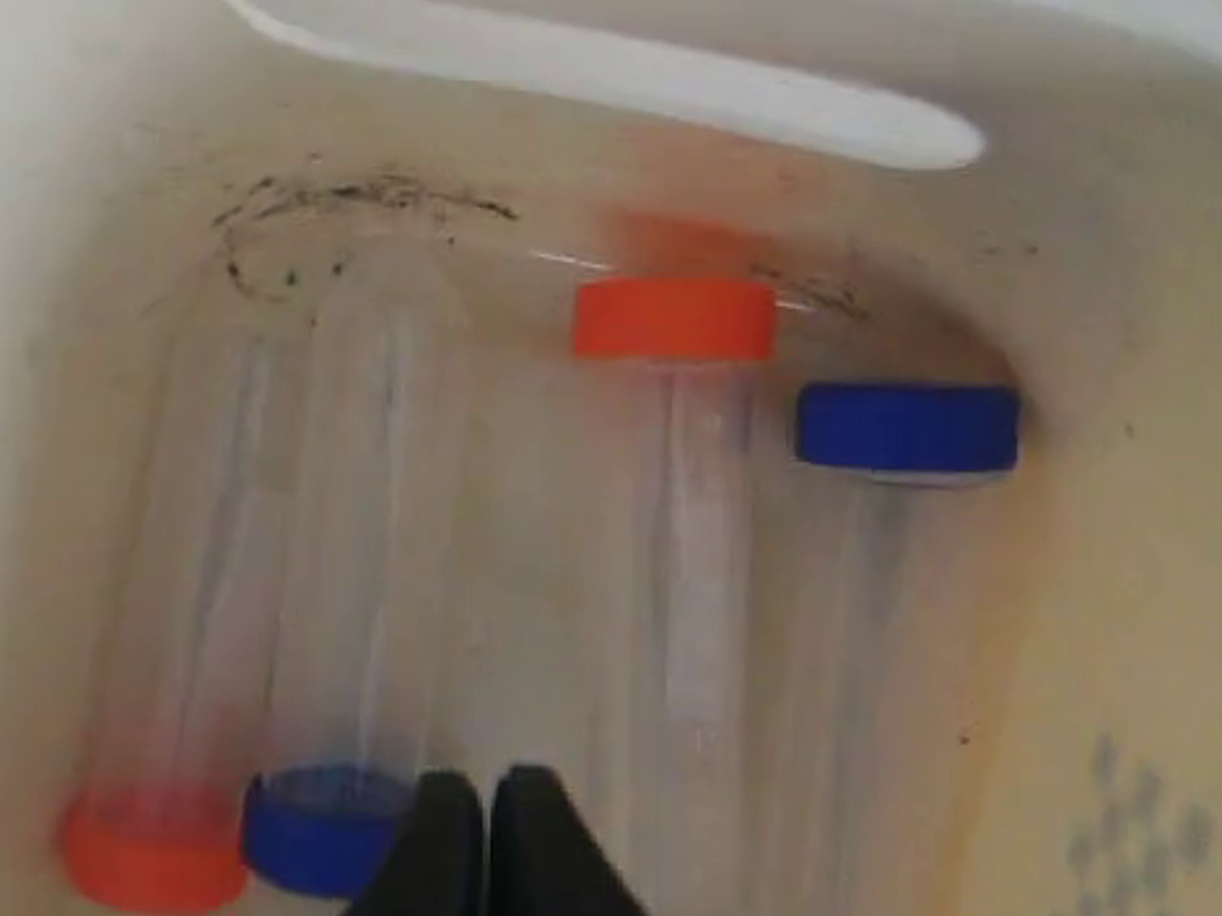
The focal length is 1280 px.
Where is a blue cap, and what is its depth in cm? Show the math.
Pixel: (323, 823)
Edge pixels: (298, 890), (340, 765)
Size in pixels = √((340 - 298)² + (890 - 765)²) = 132 px
True size ≈ 2.5 cm
Depth = focal length · true size / size in pixels = 1280 · 2.5 / 132 = 24.2 cm
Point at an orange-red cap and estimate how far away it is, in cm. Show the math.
Pixel: (629, 317)
Edge pixels: (574, 319), (774, 319)
Size in pixels = 774 - 574 = 200 px
True size ≈ 3.5 cm
Depth = focal length · true size / size in pixels = 1280 · 3.5 / 200 = 22.4 cm
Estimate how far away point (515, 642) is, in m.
0.251
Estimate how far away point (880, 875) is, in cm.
24.4
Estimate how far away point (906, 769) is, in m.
0.241
